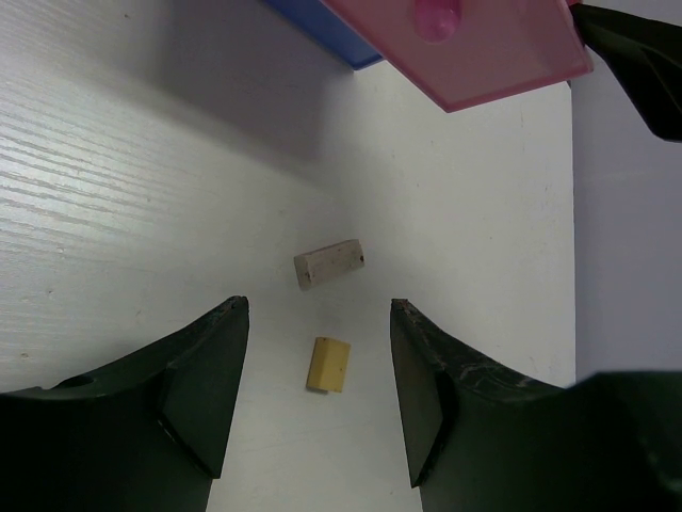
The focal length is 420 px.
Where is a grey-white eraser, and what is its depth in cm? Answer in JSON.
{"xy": [321, 266], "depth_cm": 26.6}
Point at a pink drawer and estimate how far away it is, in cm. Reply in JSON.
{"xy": [509, 47], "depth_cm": 18.7}
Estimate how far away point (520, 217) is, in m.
0.56
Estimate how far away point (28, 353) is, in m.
0.16
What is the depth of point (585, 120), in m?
0.84
